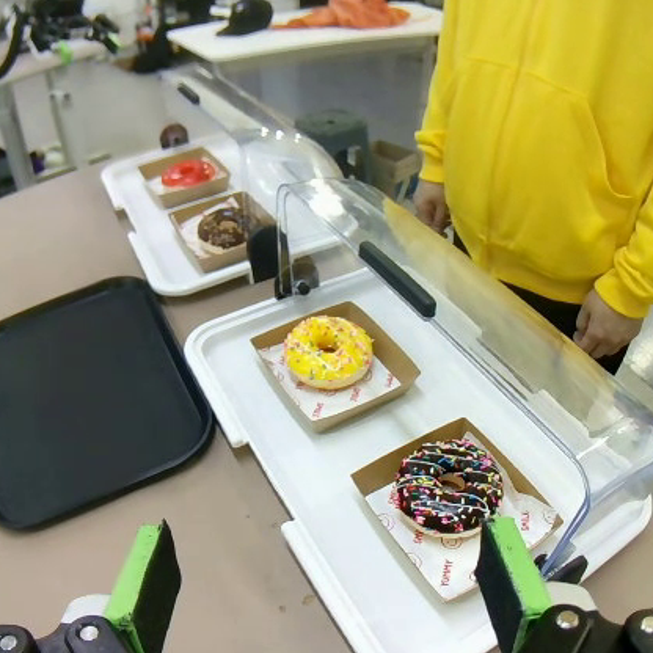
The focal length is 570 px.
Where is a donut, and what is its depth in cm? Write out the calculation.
Pixel: (448, 484)
Opposite edges: (394, 487), (501, 487)
Apparent size = 501 - 394 = 107 px
Real size ≈ 9.2 cm
Depth = focal length * real size / apparent size = 570 * 9.2 / 107 = 49.0 cm
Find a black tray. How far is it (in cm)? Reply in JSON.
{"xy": [88, 404], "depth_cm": 57.8}
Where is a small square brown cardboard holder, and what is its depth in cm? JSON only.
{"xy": [391, 357], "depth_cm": 60.1}
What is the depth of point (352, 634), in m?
0.389
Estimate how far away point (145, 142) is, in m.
3.208
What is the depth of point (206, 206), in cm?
85.9
